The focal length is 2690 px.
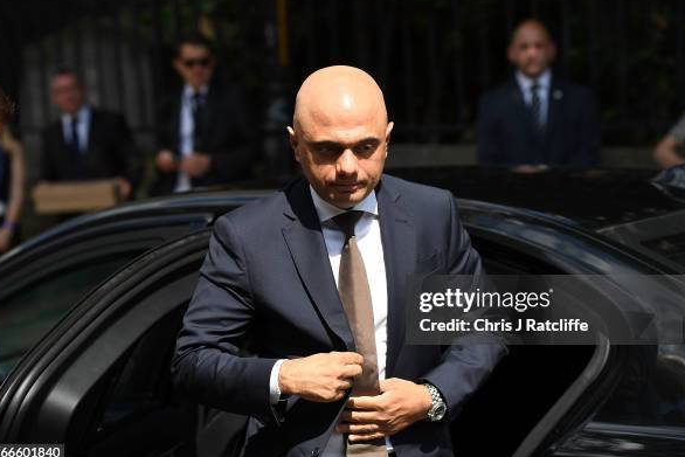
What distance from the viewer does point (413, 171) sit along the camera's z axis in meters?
7.02

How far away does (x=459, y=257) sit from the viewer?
5.05 m

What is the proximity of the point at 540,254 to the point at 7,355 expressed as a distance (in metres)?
2.95

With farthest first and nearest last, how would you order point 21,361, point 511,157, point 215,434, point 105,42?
point 105,42 → point 511,157 → point 215,434 → point 21,361

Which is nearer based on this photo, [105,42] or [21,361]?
[21,361]

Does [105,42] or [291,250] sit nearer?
[291,250]

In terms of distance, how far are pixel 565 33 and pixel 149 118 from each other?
3.63 m

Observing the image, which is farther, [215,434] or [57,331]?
[215,434]

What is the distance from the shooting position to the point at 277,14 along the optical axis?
1745cm

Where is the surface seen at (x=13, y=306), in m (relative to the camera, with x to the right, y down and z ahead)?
(-0.90, 0.21, 7.37)

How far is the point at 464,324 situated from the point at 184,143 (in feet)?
31.7

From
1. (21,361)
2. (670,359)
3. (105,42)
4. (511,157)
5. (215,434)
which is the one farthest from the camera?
(105,42)

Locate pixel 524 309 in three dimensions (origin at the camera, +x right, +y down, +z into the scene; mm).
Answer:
(352, 156, 5219)

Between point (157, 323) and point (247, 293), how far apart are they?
973mm

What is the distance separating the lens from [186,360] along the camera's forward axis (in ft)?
16.0

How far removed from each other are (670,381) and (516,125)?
869 cm

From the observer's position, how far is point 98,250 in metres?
6.80

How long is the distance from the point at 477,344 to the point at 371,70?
1211 cm

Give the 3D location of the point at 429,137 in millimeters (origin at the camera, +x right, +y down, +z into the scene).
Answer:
(545, -571, 16860)

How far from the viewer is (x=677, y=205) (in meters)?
6.01

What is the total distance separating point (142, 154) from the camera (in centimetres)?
1823

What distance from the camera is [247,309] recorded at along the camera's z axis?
4945 mm

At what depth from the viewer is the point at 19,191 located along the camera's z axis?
16.0 m
